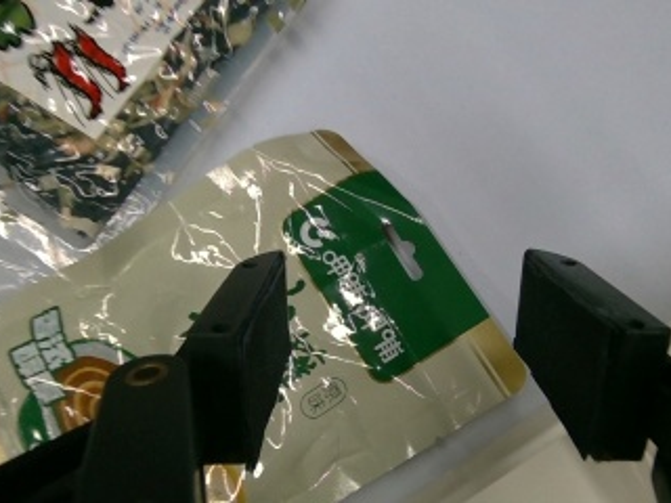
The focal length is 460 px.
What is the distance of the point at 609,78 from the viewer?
18.4 cm

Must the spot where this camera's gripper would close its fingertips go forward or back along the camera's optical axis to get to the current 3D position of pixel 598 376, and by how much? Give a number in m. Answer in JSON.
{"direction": "back", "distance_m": 0.041}

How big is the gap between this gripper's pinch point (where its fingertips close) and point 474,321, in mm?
67

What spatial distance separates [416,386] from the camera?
0.163m

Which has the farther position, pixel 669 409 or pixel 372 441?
pixel 372 441

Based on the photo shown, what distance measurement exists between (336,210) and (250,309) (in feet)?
0.333

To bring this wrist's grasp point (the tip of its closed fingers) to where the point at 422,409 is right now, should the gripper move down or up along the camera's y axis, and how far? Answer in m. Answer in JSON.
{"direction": "down", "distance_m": 0.050}

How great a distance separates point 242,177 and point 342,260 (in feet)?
0.172

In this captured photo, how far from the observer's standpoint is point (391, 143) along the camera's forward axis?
0.188m

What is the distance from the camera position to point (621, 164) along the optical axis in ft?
0.579

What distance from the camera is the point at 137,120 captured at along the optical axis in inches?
7.46

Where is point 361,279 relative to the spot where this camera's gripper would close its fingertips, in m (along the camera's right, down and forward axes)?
(-0.006, 0.004, 0.060)

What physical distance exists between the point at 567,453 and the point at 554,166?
0.109 m

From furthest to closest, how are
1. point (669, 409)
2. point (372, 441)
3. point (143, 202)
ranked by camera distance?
point (143, 202), point (372, 441), point (669, 409)

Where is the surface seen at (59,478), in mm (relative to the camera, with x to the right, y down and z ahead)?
(-37, 31, 64)

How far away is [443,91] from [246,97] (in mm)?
83

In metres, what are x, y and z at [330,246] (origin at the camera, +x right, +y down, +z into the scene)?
(-0.002, -0.002, 0.175)

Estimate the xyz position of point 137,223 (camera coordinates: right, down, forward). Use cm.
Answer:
(-7.8, -1.1, 18.6)

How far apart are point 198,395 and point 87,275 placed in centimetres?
13.4

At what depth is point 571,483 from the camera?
0.496 ft

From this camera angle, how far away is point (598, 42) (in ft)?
0.616

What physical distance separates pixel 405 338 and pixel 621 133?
0.402 feet

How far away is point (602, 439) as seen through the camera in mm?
71

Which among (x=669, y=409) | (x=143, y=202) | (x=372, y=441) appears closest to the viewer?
(x=669, y=409)

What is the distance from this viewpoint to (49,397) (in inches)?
6.61

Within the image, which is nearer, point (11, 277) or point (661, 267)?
point (661, 267)

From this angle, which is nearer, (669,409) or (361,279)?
(669,409)
